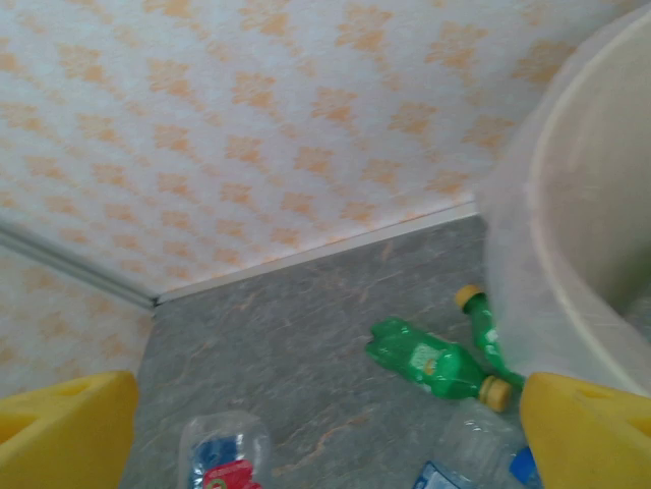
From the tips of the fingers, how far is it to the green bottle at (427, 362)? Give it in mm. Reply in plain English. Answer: Straight-line range from the fingertips to the green bottle at (427, 362): 352 mm.
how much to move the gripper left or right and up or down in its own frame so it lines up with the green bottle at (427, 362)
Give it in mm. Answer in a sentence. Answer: To line the gripper up with the green bottle at (427, 362) in its own frame, it should move 103 mm to the right and 225 mm down.
